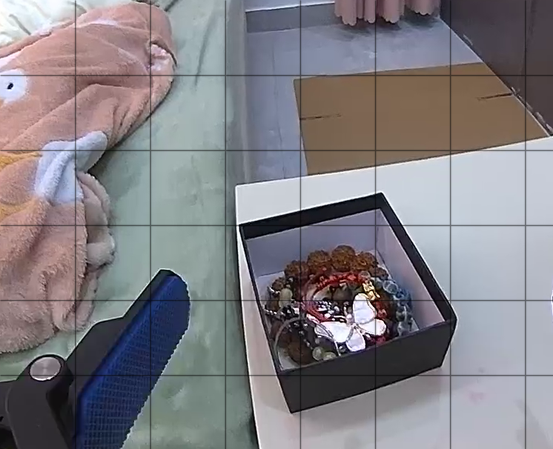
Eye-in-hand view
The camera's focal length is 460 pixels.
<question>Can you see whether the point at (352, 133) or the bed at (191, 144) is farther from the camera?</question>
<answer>the point at (352, 133)</answer>
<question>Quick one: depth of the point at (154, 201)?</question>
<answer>about 0.434 meters</answer>
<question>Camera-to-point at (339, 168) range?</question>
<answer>about 1.128 meters</answer>
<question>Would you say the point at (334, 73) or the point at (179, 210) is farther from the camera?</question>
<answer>the point at (334, 73)</answer>
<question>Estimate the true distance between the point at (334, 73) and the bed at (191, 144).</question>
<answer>about 1.095 meters</answer>
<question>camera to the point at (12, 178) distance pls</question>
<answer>about 0.352 meters</answer>
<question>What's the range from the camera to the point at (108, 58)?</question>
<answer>about 0.549 meters</answer>
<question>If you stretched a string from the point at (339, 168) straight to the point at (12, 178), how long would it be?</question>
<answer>about 0.876 meters</answer>
